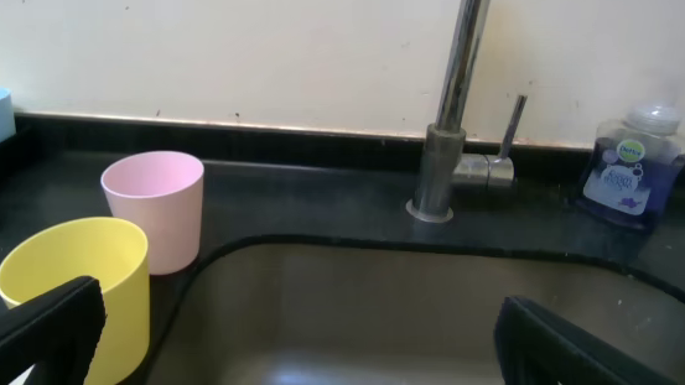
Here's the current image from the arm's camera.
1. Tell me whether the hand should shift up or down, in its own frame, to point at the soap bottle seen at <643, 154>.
down
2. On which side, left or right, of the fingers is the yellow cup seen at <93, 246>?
left
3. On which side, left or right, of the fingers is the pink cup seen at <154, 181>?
left
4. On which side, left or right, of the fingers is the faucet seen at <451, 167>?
right
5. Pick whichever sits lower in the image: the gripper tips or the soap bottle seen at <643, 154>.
the gripper tips
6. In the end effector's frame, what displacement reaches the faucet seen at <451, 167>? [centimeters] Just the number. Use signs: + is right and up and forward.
14.3, -11.2, 28.0
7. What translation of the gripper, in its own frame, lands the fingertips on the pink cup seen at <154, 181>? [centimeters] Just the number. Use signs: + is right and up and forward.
-12.6, -9.6, 22.1
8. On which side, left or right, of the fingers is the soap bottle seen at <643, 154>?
right
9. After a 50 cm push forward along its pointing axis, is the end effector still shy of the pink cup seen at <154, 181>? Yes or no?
no
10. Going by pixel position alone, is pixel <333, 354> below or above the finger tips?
below
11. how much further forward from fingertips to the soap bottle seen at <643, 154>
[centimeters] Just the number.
28.7
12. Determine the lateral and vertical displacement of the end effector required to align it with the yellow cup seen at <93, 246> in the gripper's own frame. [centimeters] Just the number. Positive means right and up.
-13.7, -9.5
